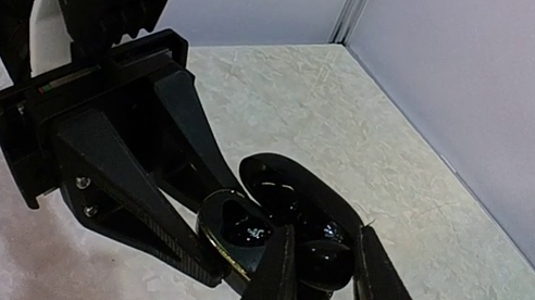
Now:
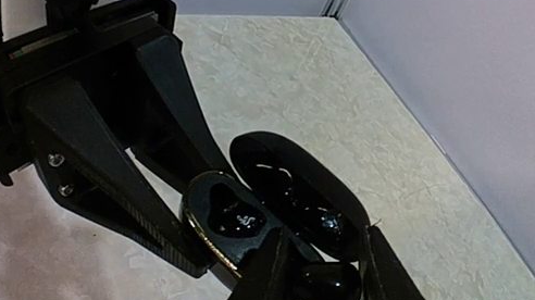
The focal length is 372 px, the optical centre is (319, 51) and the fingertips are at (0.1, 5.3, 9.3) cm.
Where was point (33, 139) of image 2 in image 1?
[61, 164]
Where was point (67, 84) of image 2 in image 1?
[93, 114]
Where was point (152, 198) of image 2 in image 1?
[172, 214]
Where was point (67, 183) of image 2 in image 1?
[92, 204]
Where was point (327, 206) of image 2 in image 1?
[326, 218]
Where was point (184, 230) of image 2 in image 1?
[200, 242]
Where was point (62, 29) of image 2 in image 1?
[86, 66]
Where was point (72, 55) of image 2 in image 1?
[92, 91]
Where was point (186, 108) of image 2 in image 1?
[200, 135]
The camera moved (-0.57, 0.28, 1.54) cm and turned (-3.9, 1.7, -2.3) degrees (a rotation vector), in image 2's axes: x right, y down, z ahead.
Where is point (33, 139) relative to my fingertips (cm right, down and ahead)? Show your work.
Match in image 1: (61, 164)
Lens distortion: too large to triangulate
Estimated depth ≈ 9.6 cm
Right of the camera ≈ -9.5 cm
Down from the camera ≈ 2.9 cm
Offset = (right, down, depth) - fingertips = (-9.5, 2.9, 9.6) - (0.1, 5.3, 9.3) = (-9.6, -2.4, 0.3) cm
Would closing now pinch that exact spot? no
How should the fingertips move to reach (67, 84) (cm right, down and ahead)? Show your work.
Match in image 1: (93, 114)
Lens distortion: too large to triangulate
Estimated depth ≈ 10.3 cm
Right of the camera ≈ -8.3 cm
Down from the camera ≈ 1.1 cm
Offset = (right, down, depth) - fingertips = (-8.3, 1.1, 10.3) - (0.1, 5.3, 9.3) = (-8.4, -4.2, 1.0) cm
Would closing now pinch that exact spot? no
